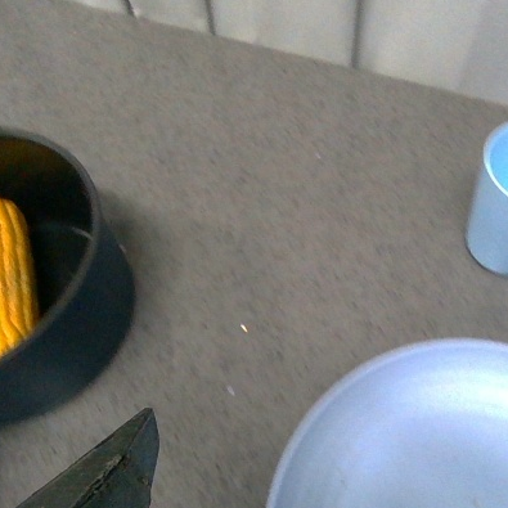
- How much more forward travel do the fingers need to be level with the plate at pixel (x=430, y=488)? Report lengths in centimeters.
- roughly 11.9 cm
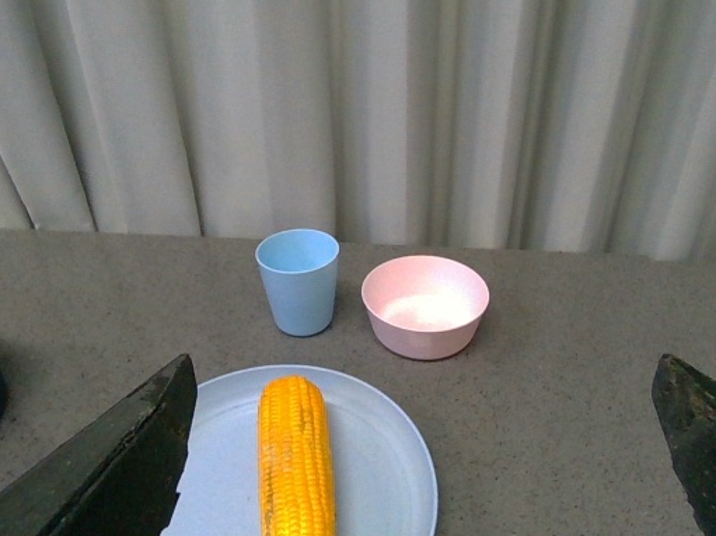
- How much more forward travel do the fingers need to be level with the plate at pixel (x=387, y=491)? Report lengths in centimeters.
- roughly 16.8 cm
